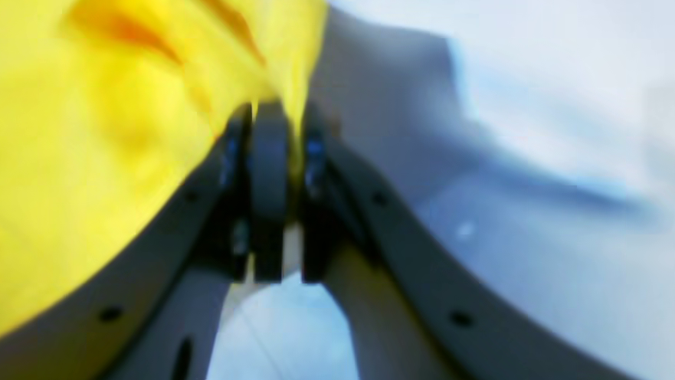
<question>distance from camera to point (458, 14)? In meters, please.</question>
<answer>0.150 meters</answer>
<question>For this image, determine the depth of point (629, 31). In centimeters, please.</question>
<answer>13.4 centimeters</answer>
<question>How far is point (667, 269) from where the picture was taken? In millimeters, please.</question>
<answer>152 millimeters</answer>
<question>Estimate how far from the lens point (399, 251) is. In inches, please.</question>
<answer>2.8 inches</answer>
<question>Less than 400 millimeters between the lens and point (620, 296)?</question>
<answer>yes</answer>
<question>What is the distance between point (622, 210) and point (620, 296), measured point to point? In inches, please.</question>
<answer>1.2 inches</answer>
